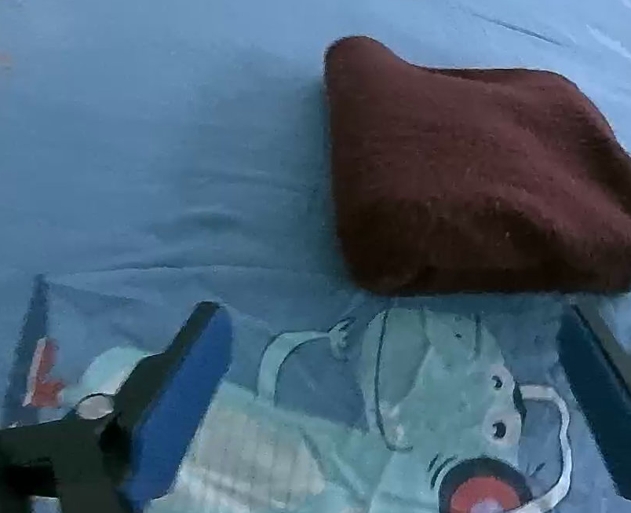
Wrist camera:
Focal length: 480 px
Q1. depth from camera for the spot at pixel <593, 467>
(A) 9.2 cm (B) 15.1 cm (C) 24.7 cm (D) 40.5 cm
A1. C

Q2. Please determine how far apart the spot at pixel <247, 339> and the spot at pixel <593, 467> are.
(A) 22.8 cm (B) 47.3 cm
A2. A

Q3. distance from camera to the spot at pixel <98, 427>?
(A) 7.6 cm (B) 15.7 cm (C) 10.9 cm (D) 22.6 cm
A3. A

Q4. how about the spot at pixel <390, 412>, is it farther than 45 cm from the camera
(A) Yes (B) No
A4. B

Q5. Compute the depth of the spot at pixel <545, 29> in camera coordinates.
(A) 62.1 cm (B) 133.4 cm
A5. A

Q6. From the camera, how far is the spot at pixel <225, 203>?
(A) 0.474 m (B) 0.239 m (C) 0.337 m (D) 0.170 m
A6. C

